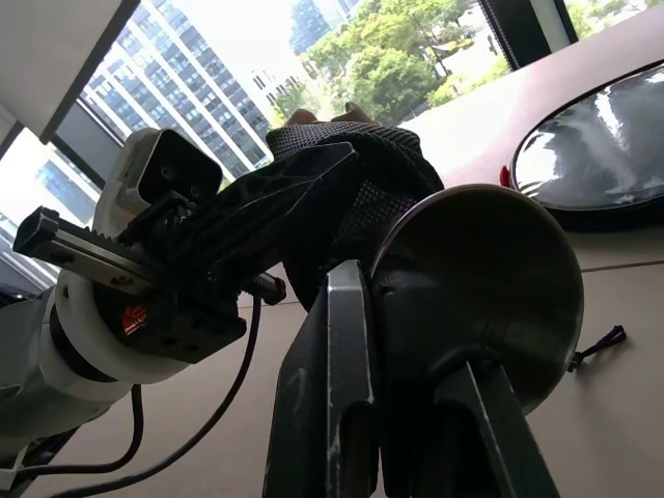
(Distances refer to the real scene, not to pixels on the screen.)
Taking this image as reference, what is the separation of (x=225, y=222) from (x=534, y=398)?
0.108 m

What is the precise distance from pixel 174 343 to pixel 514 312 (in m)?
0.123

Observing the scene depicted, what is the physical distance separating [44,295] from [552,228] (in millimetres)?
220

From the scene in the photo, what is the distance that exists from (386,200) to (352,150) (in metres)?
0.021

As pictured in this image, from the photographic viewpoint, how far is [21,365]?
0.181 metres

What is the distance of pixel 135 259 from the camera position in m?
0.137

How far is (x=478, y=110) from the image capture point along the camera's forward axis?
54.9cm

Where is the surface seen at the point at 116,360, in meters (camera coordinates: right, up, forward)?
(-0.085, -0.046, 0.164)

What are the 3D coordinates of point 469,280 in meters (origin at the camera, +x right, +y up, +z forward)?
(0.042, -0.009, 0.120)

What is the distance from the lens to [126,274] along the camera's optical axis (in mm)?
133

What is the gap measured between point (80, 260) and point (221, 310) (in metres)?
0.049

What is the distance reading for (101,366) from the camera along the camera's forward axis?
0.165m

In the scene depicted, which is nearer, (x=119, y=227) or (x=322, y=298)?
(x=322, y=298)

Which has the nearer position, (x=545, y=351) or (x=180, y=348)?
(x=545, y=351)

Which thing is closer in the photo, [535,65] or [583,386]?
[583,386]

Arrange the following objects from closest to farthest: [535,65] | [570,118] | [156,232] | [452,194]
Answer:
[452,194], [156,232], [570,118], [535,65]

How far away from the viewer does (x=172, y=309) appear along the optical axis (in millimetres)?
140

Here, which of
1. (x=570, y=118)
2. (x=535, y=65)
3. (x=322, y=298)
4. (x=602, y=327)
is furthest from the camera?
(x=535, y=65)

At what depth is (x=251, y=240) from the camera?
139 mm

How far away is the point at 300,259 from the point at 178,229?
0.045 m

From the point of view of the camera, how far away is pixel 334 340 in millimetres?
62

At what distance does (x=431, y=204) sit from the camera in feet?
0.347

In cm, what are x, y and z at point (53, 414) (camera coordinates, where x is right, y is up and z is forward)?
(-12.9, -7.9, 19.1)
